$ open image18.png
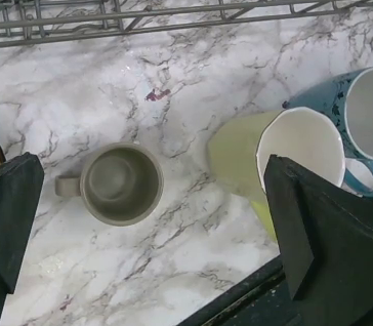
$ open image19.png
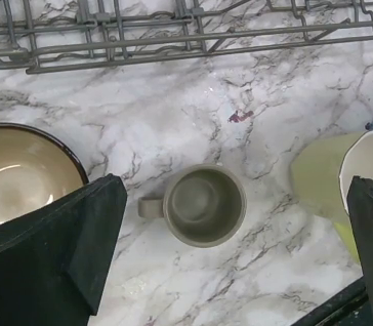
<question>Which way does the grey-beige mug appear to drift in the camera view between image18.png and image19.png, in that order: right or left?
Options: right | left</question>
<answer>right</answer>
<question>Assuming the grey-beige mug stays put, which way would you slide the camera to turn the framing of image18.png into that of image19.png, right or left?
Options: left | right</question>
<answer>left</answer>
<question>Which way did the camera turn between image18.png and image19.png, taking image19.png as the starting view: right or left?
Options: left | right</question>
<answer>right</answer>
